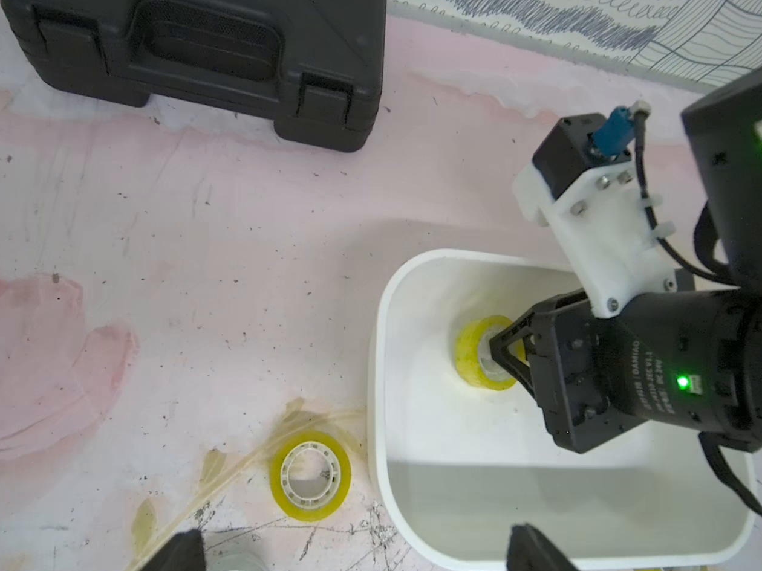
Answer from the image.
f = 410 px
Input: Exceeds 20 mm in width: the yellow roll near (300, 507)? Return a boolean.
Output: true
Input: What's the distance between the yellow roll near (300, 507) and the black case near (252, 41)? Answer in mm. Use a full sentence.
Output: As the crow flies, the yellow roll near (300, 507) to the black case near (252, 41) is 286 mm.
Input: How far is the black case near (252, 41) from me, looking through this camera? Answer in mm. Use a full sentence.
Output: The depth of the black case near (252, 41) is 278 mm.
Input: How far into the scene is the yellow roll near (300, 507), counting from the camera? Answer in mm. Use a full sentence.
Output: The z-distance from the camera to the yellow roll near (300, 507) is 235 mm.
